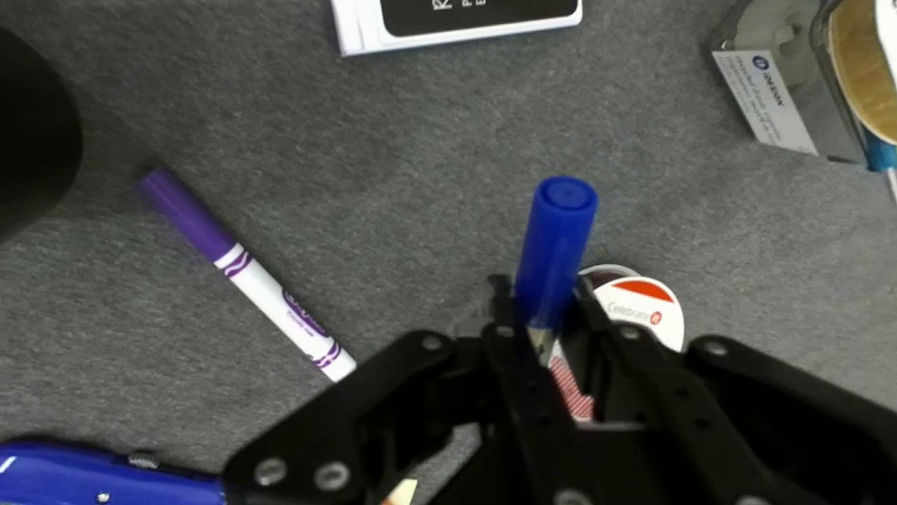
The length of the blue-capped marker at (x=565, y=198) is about 47 mm.
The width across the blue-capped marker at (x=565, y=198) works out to 16 mm.
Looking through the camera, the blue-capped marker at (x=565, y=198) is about 135 mm away.
